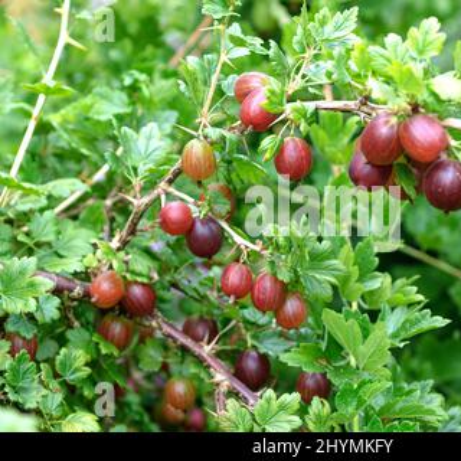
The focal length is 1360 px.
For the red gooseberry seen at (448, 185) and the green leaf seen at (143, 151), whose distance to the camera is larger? the green leaf
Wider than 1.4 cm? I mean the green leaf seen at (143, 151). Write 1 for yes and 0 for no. 1
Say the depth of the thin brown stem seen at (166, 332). 56.1 cm
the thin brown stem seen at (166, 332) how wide 0.5 cm
